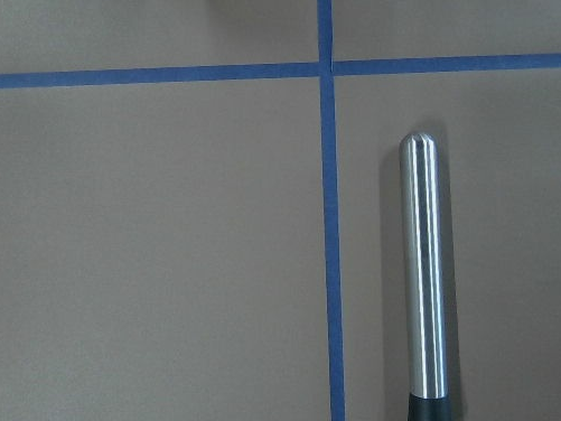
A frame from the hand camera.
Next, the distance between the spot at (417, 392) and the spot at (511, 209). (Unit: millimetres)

139 mm

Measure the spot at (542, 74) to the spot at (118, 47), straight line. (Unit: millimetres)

290 mm

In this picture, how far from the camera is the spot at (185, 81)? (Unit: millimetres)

360 mm

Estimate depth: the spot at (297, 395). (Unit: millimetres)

360 mm

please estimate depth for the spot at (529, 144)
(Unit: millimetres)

350 mm

